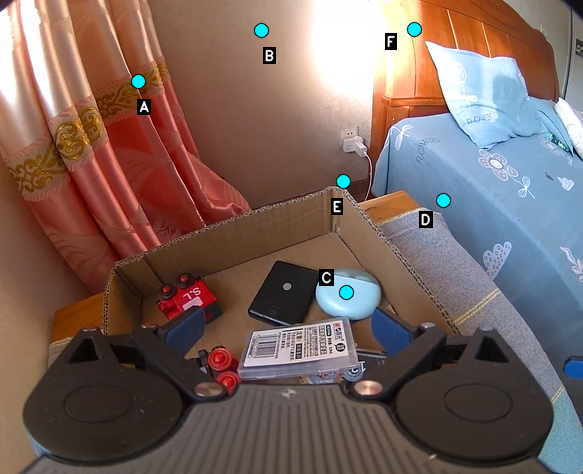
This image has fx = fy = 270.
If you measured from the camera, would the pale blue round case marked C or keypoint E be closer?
the pale blue round case marked C

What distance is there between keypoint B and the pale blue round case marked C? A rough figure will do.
838 mm

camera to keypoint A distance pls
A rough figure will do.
413 mm

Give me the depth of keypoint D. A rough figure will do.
686 mm

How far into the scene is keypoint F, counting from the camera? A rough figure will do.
620 mm

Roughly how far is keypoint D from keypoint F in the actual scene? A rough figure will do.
597 mm

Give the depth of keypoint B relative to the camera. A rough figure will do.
650 mm

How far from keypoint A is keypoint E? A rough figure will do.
947 mm

